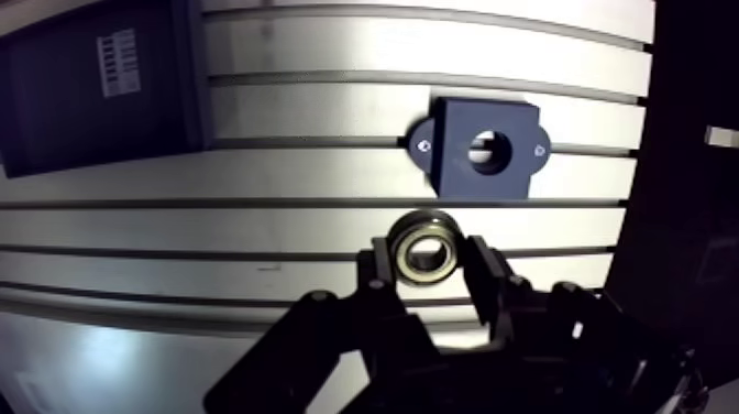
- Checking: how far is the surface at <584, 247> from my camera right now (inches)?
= 14.5
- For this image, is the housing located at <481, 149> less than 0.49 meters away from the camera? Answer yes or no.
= yes
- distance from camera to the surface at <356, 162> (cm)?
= 32.5
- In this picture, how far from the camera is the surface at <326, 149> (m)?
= 0.320
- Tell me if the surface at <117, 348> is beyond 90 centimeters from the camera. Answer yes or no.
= no
